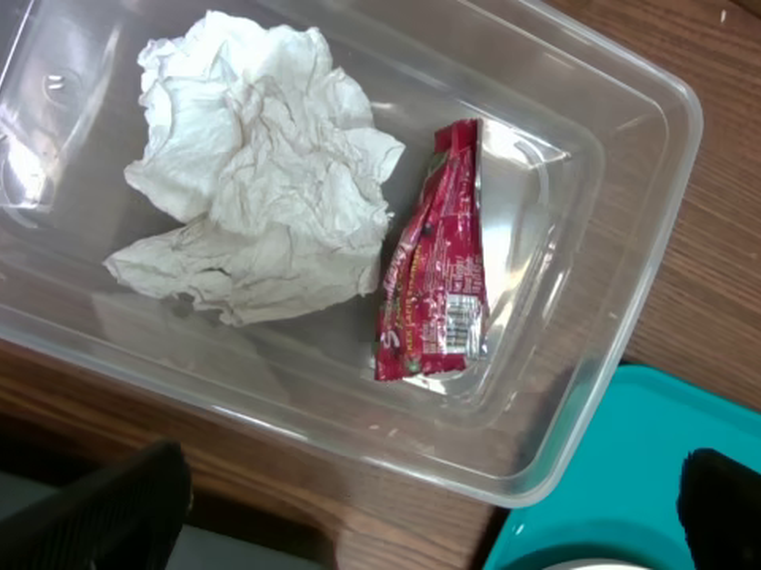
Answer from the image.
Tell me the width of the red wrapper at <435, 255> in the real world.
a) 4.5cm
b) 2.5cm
a)
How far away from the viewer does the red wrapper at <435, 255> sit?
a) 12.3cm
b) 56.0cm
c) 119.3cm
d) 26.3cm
d)
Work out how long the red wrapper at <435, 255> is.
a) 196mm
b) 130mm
b)
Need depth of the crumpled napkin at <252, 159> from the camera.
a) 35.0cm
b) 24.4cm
b)
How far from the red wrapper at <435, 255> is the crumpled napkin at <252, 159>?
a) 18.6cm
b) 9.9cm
b)
